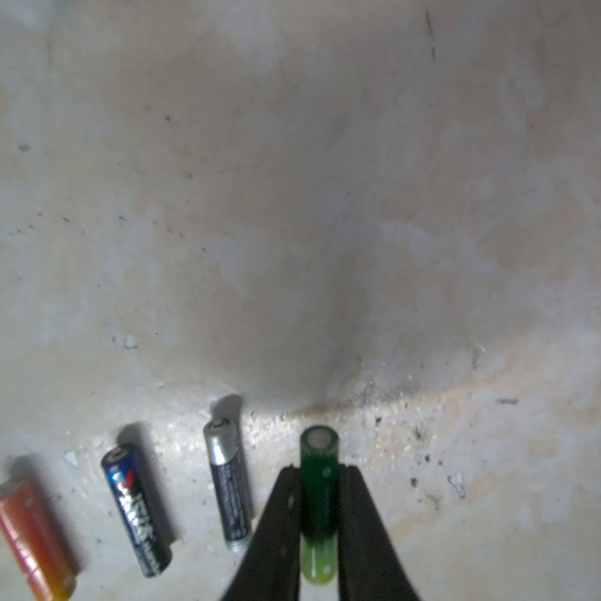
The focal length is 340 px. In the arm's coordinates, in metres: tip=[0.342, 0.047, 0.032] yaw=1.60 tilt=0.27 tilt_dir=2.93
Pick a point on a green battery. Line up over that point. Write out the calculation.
Green battery: pixel (317, 446)
Spot straight below the gripper: (320, 490)
Error right in the image: about -0.002 m
Error up in the image: about 0.019 m
Image right, in the arm's axes = (cos(yaw), sin(yaw)) = (cos(1.60), sin(1.60)) = (-0.029, 1.000)
Image up, in the arm's axes = (-sin(yaw), cos(yaw)) = (-1.000, -0.029)
Move = error right * image right + error up * image up = -0.002 * (-0.029, 1.000) + 0.019 * (-1.000, -0.029) = (-0.019, -0.003) m
Target = tip + move = (0.342, 0.047) + (-0.019, -0.003) = (0.323, 0.044) m
Length of the move = sqrt((-0.019)^2 + (-0.003)^2) = 0.019 m
Lined up to begin with (within 0.02 m)? 0.019 < 0.02, so yes
